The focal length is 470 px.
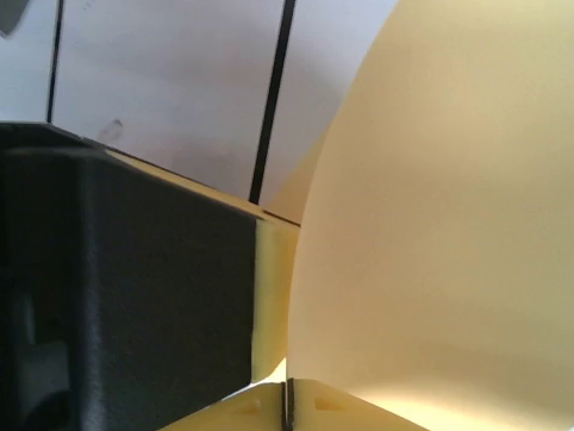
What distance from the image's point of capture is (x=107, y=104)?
173mm

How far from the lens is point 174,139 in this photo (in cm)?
15.9

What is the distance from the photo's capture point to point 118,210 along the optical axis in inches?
3.25

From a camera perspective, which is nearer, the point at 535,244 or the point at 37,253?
the point at 37,253

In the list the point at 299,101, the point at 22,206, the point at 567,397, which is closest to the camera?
the point at 22,206

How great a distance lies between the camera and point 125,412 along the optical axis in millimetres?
88

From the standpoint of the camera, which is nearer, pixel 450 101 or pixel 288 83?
pixel 450 101

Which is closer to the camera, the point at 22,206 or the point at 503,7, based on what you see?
the point at 22,206

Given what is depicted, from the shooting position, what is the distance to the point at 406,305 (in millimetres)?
127

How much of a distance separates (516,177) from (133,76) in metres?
0.13

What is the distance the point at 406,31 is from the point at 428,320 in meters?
0.07

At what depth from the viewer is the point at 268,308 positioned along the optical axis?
3.80 inches

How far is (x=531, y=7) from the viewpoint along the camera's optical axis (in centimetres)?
11.1

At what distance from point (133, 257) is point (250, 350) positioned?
3.1 centimetres

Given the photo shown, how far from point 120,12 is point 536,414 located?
179 mm

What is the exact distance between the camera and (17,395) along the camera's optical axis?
0.09 metres

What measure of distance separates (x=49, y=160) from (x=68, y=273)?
21mm

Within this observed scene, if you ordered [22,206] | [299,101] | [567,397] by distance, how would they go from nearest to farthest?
[22,206]
[567,397]
[299,101]

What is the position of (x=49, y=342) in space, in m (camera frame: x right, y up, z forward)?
(-0.046, -0.024, 0.088)

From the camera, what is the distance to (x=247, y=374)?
0.10m

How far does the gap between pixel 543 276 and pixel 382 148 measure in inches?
1.99

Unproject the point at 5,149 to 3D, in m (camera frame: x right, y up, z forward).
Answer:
(-0.056, 0.013, 0.093)

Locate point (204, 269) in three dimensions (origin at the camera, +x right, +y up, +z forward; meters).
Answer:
(-0.016, -0.010, 0.090)
